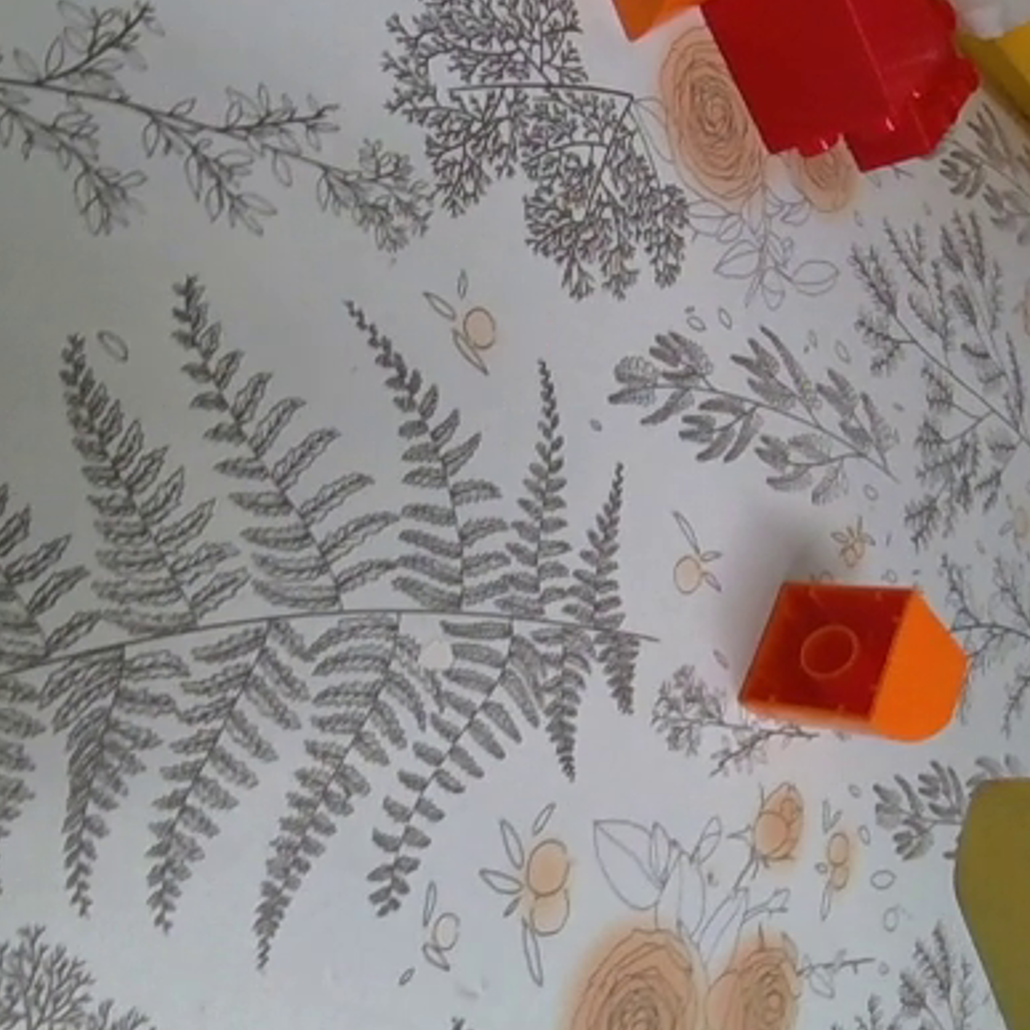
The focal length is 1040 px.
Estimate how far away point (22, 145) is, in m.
0.140
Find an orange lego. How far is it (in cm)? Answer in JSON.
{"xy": [858, 658], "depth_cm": 21.3}
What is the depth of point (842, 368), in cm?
26.0
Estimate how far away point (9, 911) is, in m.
0.134
